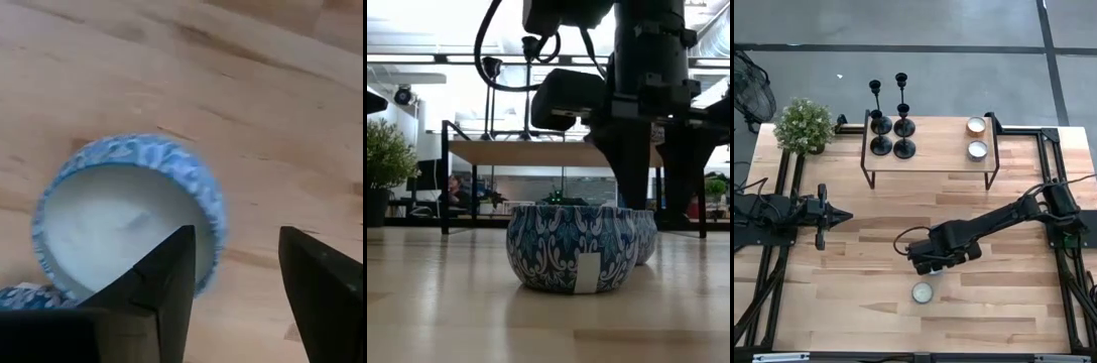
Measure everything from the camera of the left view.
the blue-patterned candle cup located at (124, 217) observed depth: 4.4 in
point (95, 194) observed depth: 4.2 in
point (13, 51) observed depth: 4.8 in
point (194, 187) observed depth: 3.9 in
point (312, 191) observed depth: 5.2 in
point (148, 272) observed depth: 2.8 in
